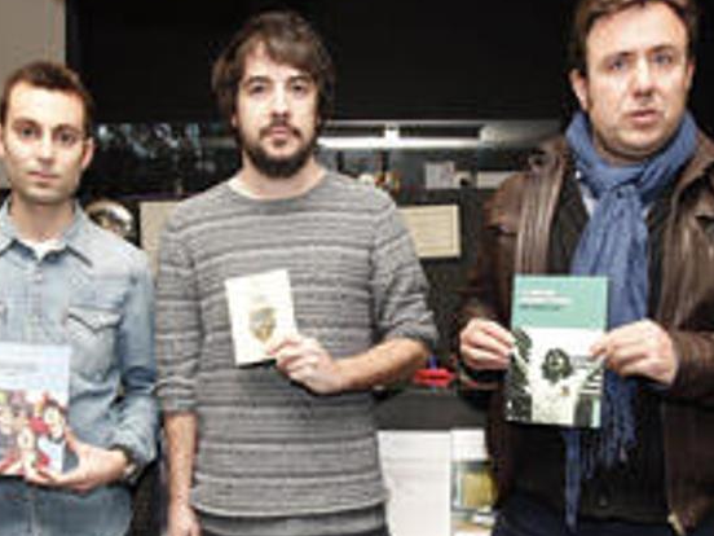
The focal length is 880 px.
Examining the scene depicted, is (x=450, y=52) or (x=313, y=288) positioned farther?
(x=450, y=52)

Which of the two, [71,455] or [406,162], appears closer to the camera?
[71,455]

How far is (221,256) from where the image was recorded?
177 centimetres

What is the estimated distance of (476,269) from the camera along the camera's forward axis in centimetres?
185

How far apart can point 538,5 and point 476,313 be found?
4.90m

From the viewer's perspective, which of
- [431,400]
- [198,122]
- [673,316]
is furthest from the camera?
[198,122]

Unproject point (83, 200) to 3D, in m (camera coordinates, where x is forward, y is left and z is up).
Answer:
(5.46, 1.70, 0.42)

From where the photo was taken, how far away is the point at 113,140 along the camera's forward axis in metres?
6.19

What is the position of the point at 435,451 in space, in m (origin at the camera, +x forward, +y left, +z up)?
(2.33, -0.21, -0.48)

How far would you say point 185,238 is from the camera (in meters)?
1.81

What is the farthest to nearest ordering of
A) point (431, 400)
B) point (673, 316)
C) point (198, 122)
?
point (198, 122) → point (431, 400) → point (673, 316)

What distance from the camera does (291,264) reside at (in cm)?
175

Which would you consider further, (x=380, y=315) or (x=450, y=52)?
(x=450, y=52)

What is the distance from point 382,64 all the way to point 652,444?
4.86 metres

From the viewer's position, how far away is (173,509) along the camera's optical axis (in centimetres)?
177

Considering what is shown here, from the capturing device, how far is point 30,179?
69.8 inches

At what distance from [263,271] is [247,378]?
214 mm

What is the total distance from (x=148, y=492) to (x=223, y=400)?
70 cm

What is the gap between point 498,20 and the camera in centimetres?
619

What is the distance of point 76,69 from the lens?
20.0ft

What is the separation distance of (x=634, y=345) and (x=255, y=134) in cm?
82

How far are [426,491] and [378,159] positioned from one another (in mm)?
4109

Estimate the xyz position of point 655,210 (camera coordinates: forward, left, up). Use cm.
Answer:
(168, -56, 11)
